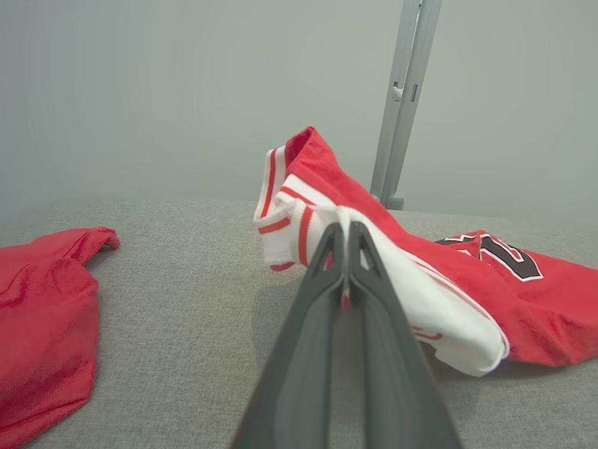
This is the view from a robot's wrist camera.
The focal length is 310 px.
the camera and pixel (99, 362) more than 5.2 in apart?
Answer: yep
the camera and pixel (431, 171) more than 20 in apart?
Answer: yep
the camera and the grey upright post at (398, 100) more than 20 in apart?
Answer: yep
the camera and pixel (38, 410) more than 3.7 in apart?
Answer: yep
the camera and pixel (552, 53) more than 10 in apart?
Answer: yep
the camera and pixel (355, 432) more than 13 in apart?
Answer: nope
